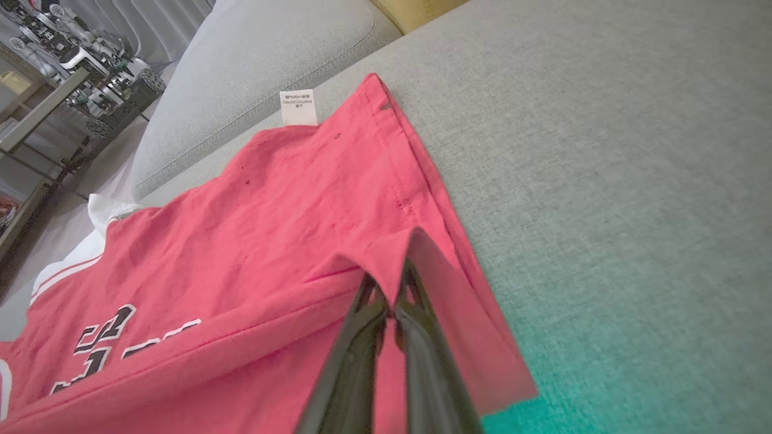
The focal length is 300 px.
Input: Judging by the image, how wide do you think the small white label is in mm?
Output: My estimate is 25 millimetres.
